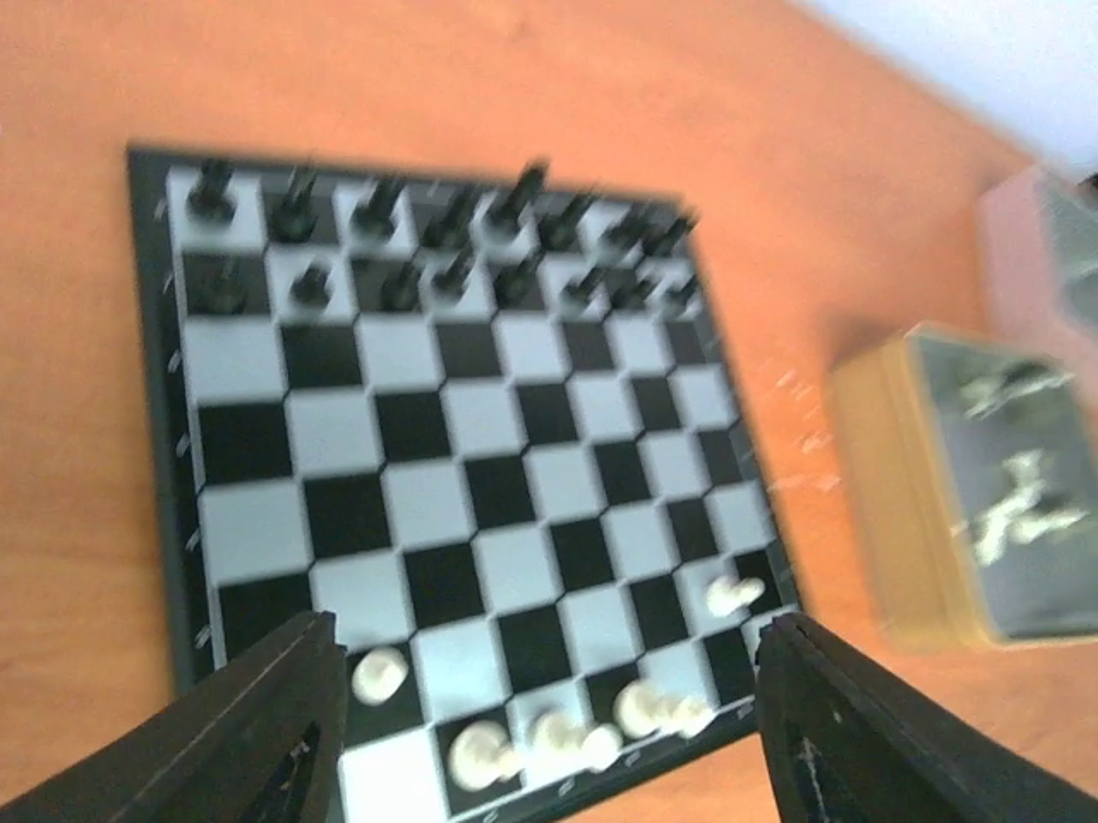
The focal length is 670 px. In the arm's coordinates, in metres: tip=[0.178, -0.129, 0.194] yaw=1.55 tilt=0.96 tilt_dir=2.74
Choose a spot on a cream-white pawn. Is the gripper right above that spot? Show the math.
Cream-white pawn: at (486, 758)
Going straight down, the gripper lands at: (332, 691)
Offset right in the image ~ 0.054 m
Offset up in the image ~ -0.020 m
Image right, in the arm's axes = (cos(yaw), sin(yaw)) = (cos(1.55), sin(1.55)) = (0.021, 1.000)
Image up, in the arm's axes = (-sin(yaw), cos(yaw)) = (-1.000, 0.021)
Move = offset right * image right + offset up * image up = 0.054 * (0.021, 1.000) + (-0.020) * (-1.000, 0.021) = (0.021, 0.054) m
Target = tip + move = (0.178, -0.129) + (0.021, 0.054) = (0.199, -0.075) m
Distance to move = sqrt(0.021**2 + 0.054**2) = 0.058 m
Lined up (within 0.02 m)? 0.058 >= 0.02, so no
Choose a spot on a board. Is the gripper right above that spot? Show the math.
Board: at (512, 484)
Going straight down, the gripper lands at: (332, 691)
Offset right in the image ~ 0.063 m
Offset up in the image ~ 0.083 m
Image right, in the arm's axes = (cos(yaw), sin(yaw)) = (cos(1.55), sin(1.55)) = (0.021, 1.000)
Image up, in the arm's axes = (-sin(yaw), cos(yaw)) = (-1.000, 0.021)
Move = offset right * image right + offset up * image up = 0.063 * (0.021, 1.000) + 0.083 * (-1.000, 0.021) = (-0.082, 0.065) m
Target = tip + move = (0.178, -0.129) + (-0.082, 0.065) = (0.096, -0.064) m
Distance to move = sqrt((-0.082)**2 + 0.065**2) = 0.105 m
Lined up (within 0.02 m)? 0.105 >= 0.02, so no
